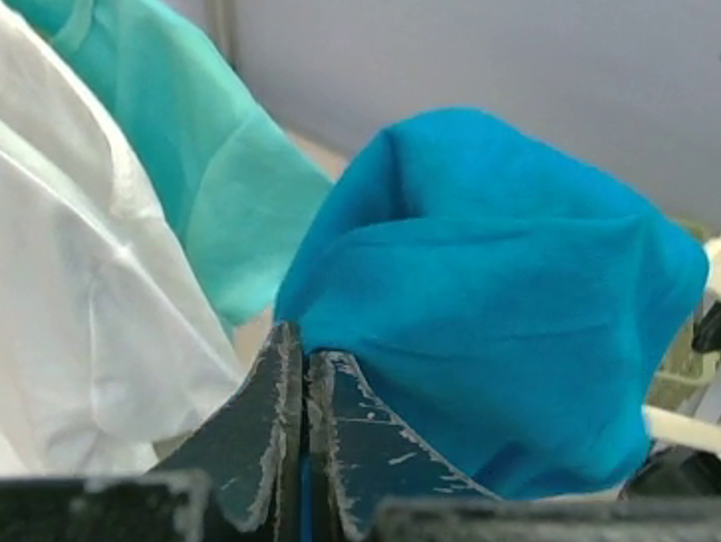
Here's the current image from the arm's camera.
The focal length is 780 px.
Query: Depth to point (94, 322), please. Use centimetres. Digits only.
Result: 42.4
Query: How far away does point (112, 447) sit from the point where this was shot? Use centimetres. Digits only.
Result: 53.5
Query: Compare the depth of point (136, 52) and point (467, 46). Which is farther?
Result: point (467, 46)
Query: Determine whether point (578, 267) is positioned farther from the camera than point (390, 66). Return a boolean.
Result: False
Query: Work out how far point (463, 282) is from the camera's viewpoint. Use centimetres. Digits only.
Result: 16.0
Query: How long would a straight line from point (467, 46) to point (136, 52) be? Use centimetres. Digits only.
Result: 48.9
